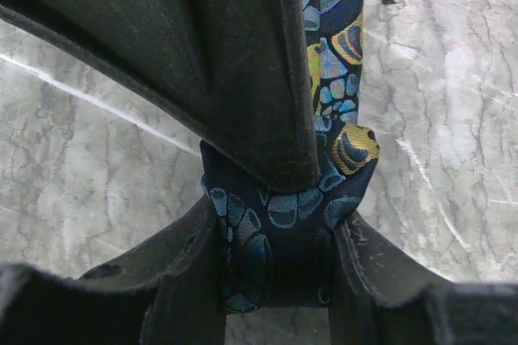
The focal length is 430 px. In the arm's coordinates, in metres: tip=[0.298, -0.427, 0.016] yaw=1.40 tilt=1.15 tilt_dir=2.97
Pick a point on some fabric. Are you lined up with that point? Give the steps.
Fabric: at (277, 226)
Spot straight below the gripper: (284, 195)
Offset right in the image ≈ 0.000 m
Offset up in the image ≈ -0.013 m
Image right, in the arm's axes = (cos(yaw), sin(yaw)) = (cos(1.40), sin(1.40)) = (0.170, 0.985)
Image up, in the arm's axes = (-sin(yaw), cos(yaw)) = (-0.985, 0.170)
Move = offset right × image right + offset up × image up = 0.000 × (0.170, 0.985) + (-0.013) × (-0.985, 0.170) = (0.013, -0.002) m
New position = tip + move = (0.298, -0.427) + (0.013, -0.002) = (0.311, -0.429) m
Distance to move = √(0.013² + (-0.002)²) = 0.013 m
Lined up (within 0.02 m)? 0.013 < 0.02, so yes
